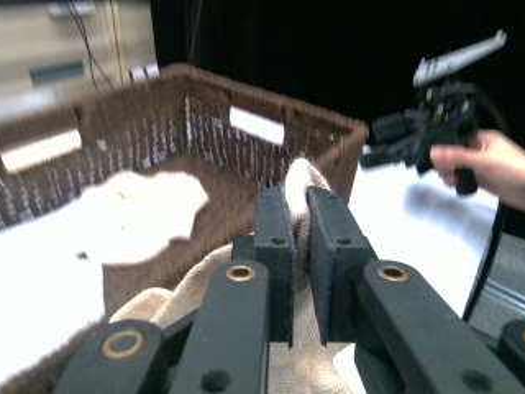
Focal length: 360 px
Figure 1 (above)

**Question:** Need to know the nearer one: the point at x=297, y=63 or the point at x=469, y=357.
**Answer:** Going with the point at x=469, y=357.

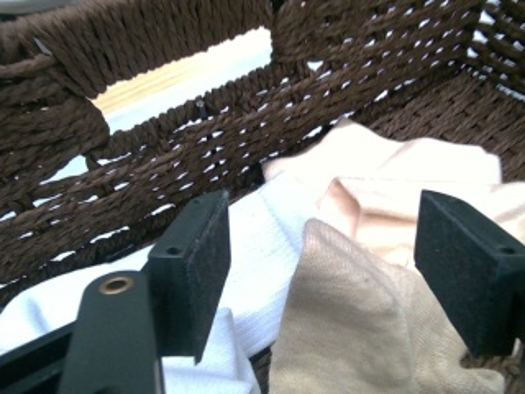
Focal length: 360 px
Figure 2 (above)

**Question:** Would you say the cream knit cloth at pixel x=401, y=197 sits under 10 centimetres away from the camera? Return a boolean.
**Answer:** False

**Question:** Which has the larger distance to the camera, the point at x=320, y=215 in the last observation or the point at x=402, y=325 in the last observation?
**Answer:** The point at x=320, y=215 in the last observation is further.

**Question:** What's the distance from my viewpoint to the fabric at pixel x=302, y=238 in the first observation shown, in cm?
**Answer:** Maybe 10.2 centimetres.

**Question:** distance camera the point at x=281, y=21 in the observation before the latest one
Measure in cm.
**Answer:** Roughly 139.0 centimetres from the viewpoint.

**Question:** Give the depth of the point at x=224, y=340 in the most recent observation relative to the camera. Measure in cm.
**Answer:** That's 13.5 centimetres.

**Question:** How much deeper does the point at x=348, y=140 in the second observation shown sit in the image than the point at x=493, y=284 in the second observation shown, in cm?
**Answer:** That's about 13.3 centimetres.

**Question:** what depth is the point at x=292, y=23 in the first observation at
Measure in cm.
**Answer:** It's about 136.4 centimetres away.

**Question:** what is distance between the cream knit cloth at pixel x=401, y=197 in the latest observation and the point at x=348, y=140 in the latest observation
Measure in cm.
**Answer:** approx 5.4 centimetres

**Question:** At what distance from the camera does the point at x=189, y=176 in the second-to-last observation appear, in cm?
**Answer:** Close to 43.6 centimetres.

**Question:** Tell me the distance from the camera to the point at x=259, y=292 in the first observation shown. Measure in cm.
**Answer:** It's about 6.6 centimetres away.

